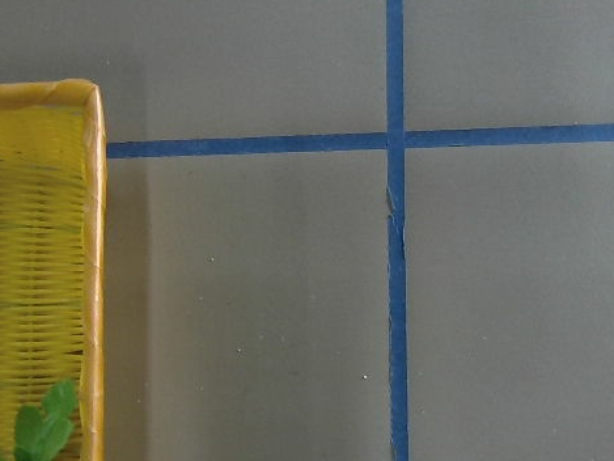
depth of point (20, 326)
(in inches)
About 15 inches
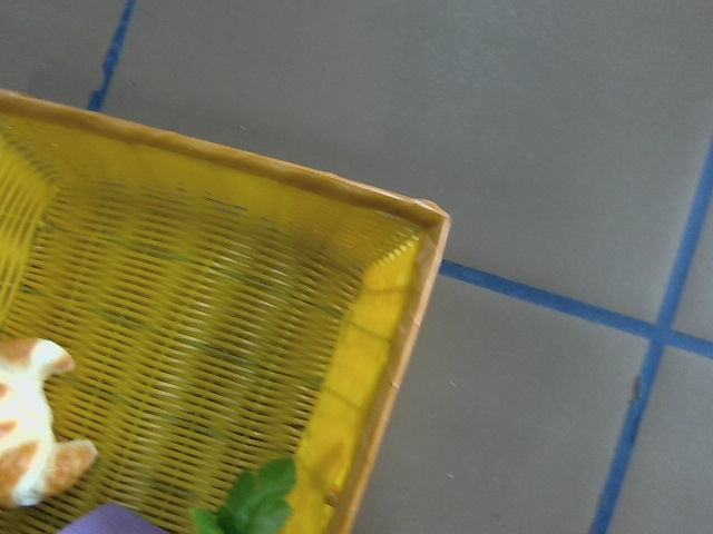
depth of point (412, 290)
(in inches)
About 11 inches
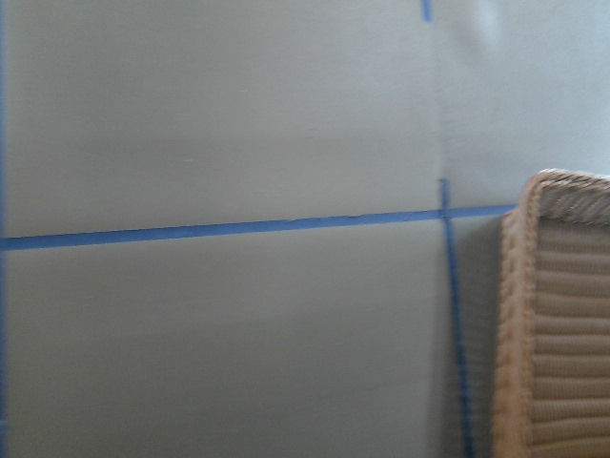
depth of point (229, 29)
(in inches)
About 16 inches
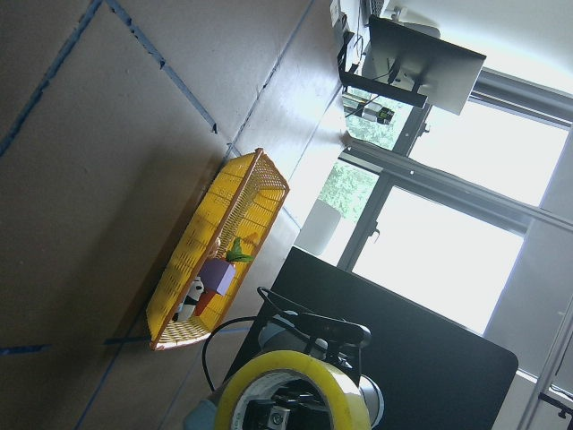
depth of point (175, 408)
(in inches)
About 44 inches
